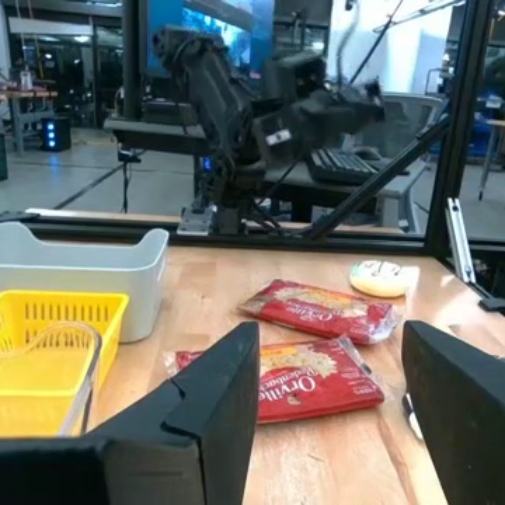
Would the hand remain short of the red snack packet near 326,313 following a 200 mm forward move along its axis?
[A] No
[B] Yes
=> B
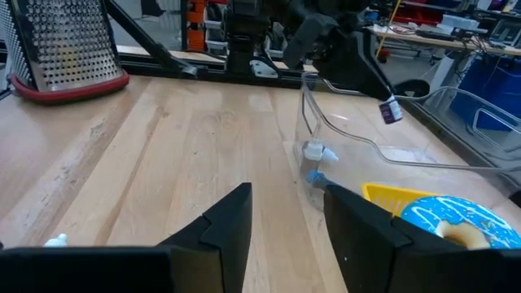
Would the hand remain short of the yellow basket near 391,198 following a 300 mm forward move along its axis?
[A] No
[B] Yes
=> A
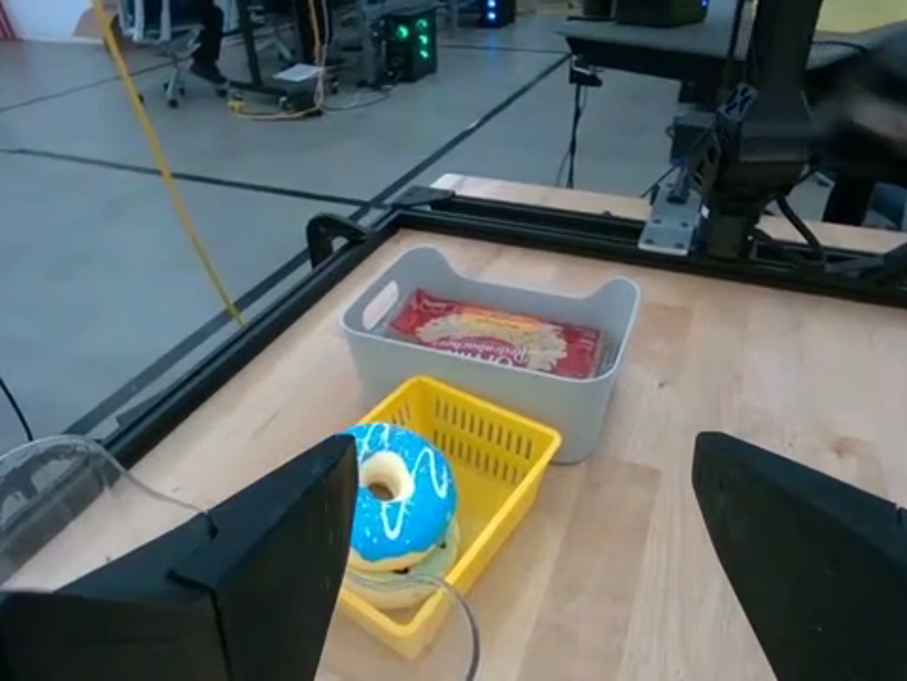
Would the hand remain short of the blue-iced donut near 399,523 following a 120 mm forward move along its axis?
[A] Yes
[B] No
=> A
